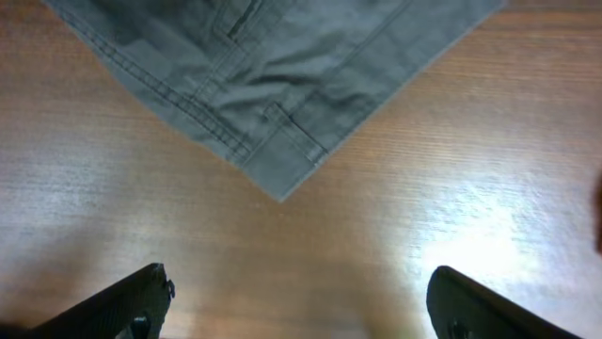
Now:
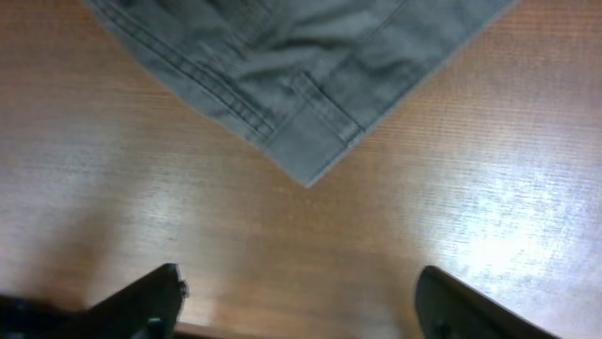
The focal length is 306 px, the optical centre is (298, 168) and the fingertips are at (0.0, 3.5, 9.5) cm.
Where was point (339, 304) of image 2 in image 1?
[313, 311]
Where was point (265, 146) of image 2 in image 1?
[243, 166]
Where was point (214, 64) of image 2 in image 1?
[199, 95]
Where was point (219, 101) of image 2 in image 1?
[202, 127]
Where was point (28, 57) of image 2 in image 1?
[19, 85]
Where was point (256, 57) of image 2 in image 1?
[235, 90]
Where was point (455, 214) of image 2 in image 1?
[408, 222]
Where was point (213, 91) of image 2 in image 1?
[196, 118]
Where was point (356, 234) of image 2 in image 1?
[325, 243]
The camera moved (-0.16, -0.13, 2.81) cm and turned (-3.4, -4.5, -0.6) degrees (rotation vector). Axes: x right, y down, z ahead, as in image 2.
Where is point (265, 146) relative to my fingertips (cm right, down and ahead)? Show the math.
Match in image 1: (243, 166)
Lens distortion: small
Corrected for the turn = (243, 166) rotated by (3.4, 4.5, 0.6) degrees = (268, 147)
Shift in x = 268 − 265 = 3 px, too small to triangulate
Estimated depth ≈ 21.0 cm
Right of the camera = (x − centre x) × depth ÷ focal length = (265 − 298) × 21.0 ÷ 306 = -2.3 cm
Down from the camera = (y − centre y) × depth ÷ focal length = (146 − 168) × 21.0 ÷ 306 = -1.5 cm
Offset = (right, down, depth) − fingertips = (-2.3, -1.5, 21.0) − (0.0, 3.5, 9.5) = (-2.3, -5.0, 11.5) cm
If I closed now, would that point be between the fingertips? no
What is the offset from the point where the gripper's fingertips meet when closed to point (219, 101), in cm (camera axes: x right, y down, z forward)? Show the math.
Match in image 1: (202, 127)
Lens distortion: small
Corrected for the turn = (202, 127) rotated by (3.4, 4.5, 0.6) degrees = (228, 109)
Shift in x = 228 − 219 = 9 px, too small to triangulate
Estimated depth ≈ 20.3 cm
Right of the camera = (x − centre x) × depth ÷ focal length = (219 − 298) × 20.3 ÷ 306 = -5.2 cm
Down from the camera = (y − centre y) × depth ÷ focal length = (101 − 168) × 20.3 ÷ 306 = -4.4 cm
Offset = (right, down, depth) − fingertips = (-5.2, -4.4, 20.3) − (0.0, 3.5, 9.5) = (-5.2, -7.9, 10.8) cm
If I closed now, would that point be between the fingertips? no
